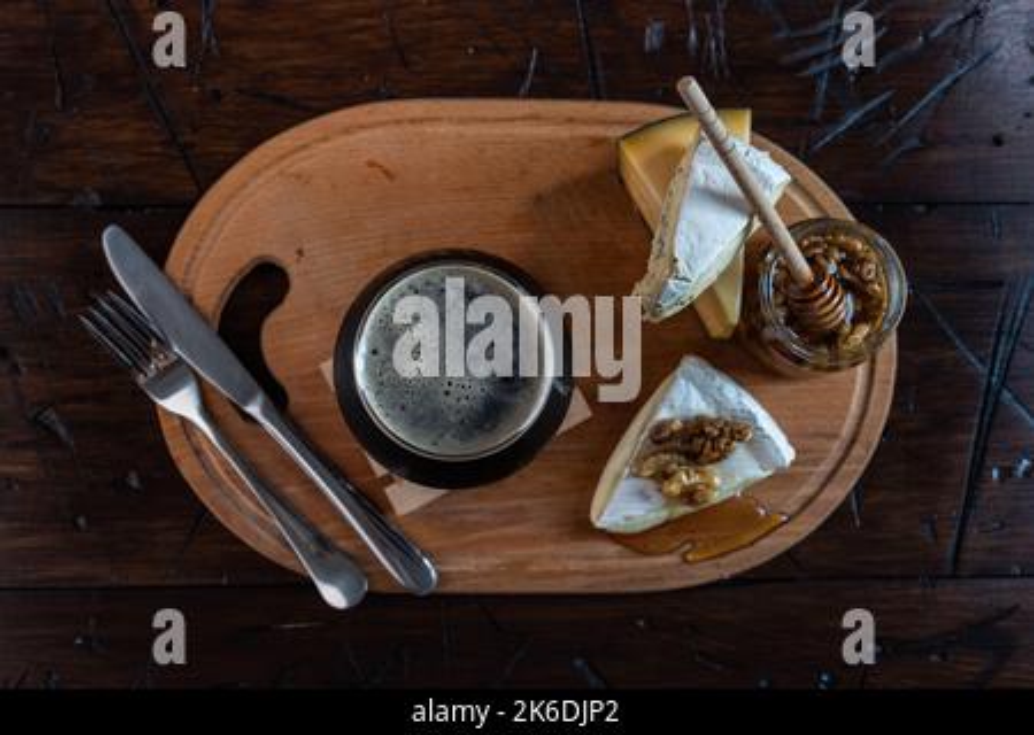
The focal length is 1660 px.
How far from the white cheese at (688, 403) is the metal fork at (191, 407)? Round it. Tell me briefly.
approx 22 centimeters

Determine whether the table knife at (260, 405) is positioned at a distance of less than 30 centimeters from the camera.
No

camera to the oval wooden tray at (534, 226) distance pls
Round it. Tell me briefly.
That's 76 centimeters.

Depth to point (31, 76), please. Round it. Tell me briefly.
It's roughly 78 centimeters from the lens.

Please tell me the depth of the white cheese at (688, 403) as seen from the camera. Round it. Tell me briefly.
About 73 centimeters from the camera.

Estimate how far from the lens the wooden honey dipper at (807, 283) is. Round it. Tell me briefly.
The wooden honey dipper at (807, 283) sits about 71 centimeters away.

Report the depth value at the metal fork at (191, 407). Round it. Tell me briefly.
It's 75 centimeters away.

